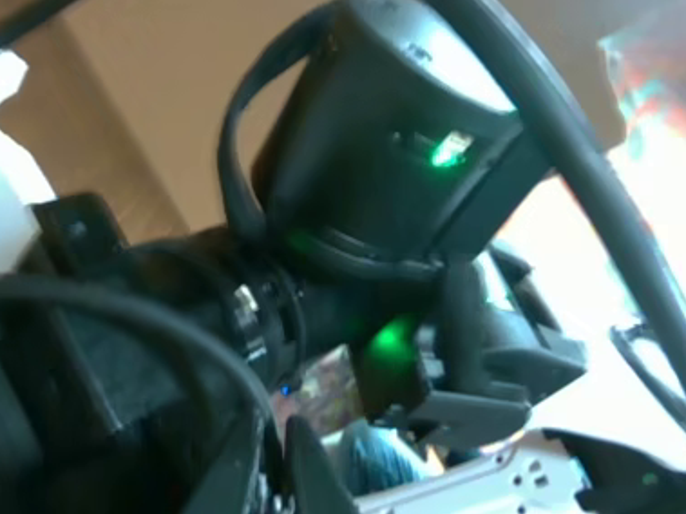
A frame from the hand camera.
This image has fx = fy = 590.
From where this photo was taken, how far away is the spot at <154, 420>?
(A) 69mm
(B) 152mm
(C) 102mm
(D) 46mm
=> C
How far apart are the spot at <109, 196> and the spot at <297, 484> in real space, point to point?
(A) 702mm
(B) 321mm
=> A
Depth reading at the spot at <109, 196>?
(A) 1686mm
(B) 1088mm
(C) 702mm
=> C
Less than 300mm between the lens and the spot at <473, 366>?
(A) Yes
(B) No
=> A
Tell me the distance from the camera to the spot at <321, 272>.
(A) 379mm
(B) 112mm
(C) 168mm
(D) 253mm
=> C
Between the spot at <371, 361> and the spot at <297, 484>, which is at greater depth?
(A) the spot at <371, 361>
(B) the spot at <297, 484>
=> A
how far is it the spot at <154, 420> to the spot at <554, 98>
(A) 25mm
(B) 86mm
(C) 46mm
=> B
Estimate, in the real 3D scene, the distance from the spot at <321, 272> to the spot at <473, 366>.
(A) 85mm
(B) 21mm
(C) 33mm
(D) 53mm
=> D
